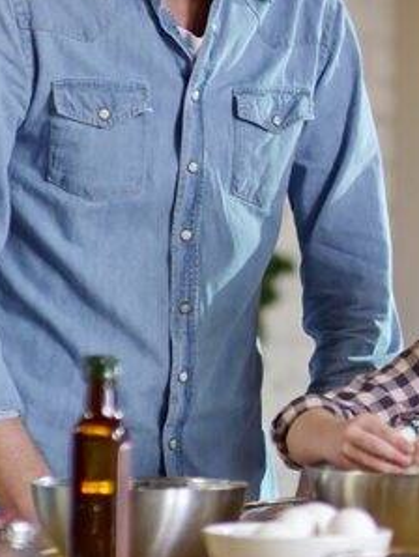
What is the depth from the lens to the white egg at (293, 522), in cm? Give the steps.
Opposite edges: (275, 520), (316, 520)
Physical size across the view: about 3.3 cm
Size in the image = 316 - 275 = 41 px
Focal length: about 3060 px
Distance from the camera = focal length * physical size / size in the image = 3060 * 3.3 / 41 = 246.3 cm
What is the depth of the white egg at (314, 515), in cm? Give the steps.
Opposite edges: (295, 508), (337, 508)
Physical size across the view: about 3.3 cm
Size in the image = 337 - 295 = 42 px
Distance from the camera = focal length * physical size / size in the image = 3060 * 3.3 / 42 = 240.4 cm
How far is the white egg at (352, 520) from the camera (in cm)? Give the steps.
Opposite edges: (328, 524), (378, 528)
Physical size across the view: about 4.0 cm
Size in the image = sqrt((378 - 328)^2 + (528 - 524)^2) = 50 px
Distance from the camera = focal length * physical size / size in the image = 3060 * 4.0 / 50 = 244.8 cm
